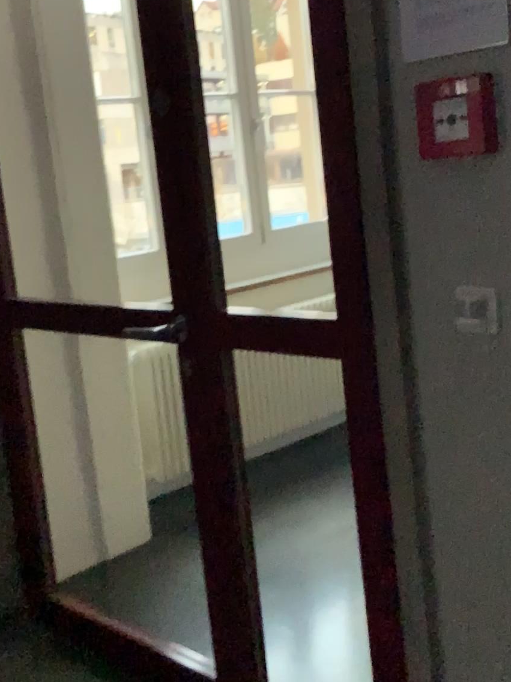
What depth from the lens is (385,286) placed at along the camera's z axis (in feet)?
5.96

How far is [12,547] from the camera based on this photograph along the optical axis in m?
3.31

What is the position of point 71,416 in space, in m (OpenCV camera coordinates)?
(-0.68, 0.28, 3.58)

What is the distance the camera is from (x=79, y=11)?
3622 millimetres

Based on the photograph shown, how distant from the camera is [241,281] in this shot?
15.2ft

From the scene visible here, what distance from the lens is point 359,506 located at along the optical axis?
1960 millimetres

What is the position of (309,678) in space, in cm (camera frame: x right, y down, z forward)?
(15, 91, 267)

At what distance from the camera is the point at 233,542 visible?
2.36m

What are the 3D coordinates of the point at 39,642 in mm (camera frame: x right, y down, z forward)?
(-688, 955, 3110)

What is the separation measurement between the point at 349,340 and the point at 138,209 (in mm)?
2785

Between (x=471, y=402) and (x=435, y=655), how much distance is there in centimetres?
56

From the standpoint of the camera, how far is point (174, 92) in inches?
89.1

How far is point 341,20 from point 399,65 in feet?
0.63

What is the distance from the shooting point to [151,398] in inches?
159

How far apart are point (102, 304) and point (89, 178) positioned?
0.49m

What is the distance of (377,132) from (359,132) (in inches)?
1.7

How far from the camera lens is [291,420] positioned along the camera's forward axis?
4.70m
